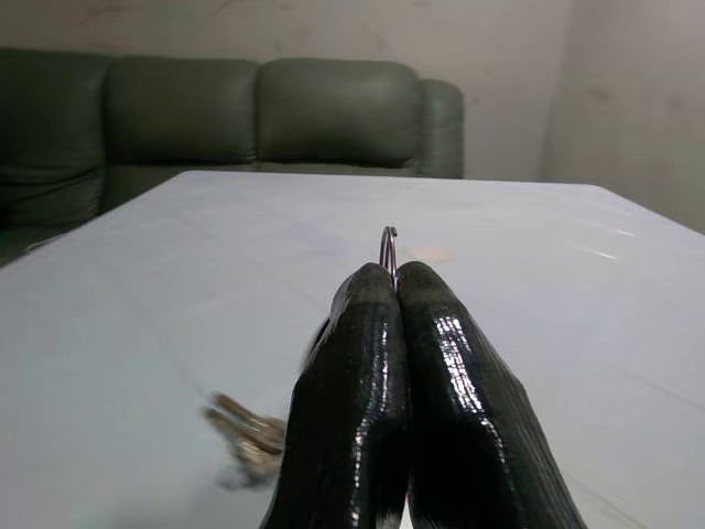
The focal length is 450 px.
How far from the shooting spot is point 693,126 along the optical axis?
3.176 ft

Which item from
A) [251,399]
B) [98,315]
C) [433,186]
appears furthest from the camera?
[433,186]

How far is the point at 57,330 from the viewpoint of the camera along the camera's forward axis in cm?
29.4

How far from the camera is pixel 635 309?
36.2 cm

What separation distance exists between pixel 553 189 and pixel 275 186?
51.0cm

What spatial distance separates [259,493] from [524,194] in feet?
2.485

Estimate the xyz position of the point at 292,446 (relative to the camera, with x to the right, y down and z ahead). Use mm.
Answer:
(-8, 25, 59)

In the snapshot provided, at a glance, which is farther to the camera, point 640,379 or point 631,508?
point 640,379

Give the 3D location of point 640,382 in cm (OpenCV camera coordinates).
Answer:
(17.5, 7.6, 26.8)

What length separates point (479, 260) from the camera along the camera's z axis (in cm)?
44.5

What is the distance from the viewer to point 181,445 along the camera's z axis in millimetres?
205

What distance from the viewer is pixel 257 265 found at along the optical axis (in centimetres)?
41.3

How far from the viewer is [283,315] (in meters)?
0.325

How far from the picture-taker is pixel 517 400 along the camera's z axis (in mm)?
62

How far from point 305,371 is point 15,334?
30.8 centimetres

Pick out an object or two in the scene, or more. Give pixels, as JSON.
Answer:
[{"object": "thin metal ring", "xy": [388, 249]}]

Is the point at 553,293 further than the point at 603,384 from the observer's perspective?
Yes

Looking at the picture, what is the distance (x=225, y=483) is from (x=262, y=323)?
0.136 metres
